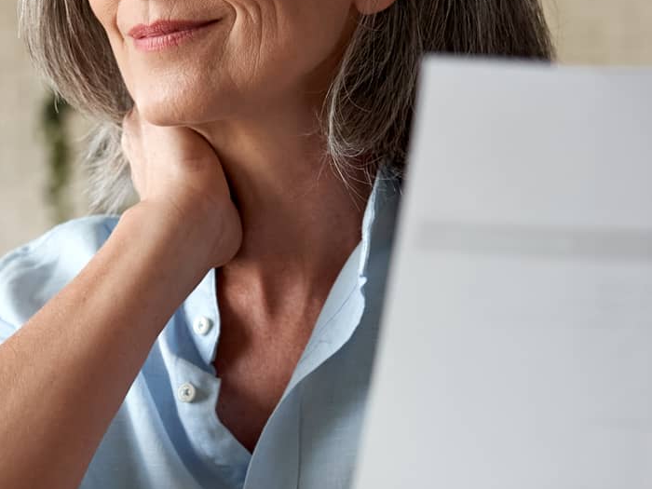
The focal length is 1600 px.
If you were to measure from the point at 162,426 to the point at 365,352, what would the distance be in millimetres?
169

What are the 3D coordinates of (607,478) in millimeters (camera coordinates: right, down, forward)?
(98, 82, 585)

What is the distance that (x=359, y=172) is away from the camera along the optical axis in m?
1.35

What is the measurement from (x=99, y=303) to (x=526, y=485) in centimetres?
54

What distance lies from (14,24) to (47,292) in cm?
449

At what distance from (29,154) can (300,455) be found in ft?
15.0

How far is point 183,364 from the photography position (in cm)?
126

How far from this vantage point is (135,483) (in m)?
1.24

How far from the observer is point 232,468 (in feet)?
4.06

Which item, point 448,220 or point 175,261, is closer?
point 448,220

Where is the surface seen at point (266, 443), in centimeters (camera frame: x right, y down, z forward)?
(-4, 15, 119)

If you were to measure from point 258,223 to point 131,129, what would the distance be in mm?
154

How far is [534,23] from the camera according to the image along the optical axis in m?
1.47

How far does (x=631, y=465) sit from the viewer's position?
0.59 metres

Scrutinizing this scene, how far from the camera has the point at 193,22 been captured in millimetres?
1237

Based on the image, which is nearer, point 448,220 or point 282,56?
point 448,220

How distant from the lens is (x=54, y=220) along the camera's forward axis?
5.54m

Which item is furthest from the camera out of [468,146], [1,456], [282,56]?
[282,56]

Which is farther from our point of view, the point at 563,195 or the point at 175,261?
the point at 175,261

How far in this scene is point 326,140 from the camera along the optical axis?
1.32 meters

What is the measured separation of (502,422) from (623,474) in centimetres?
5

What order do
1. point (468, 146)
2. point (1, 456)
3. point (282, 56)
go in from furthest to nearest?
point (282, 56) → point (1, 456) → point (468, 146)

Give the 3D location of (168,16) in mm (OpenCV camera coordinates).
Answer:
(-122, -178, 1238)
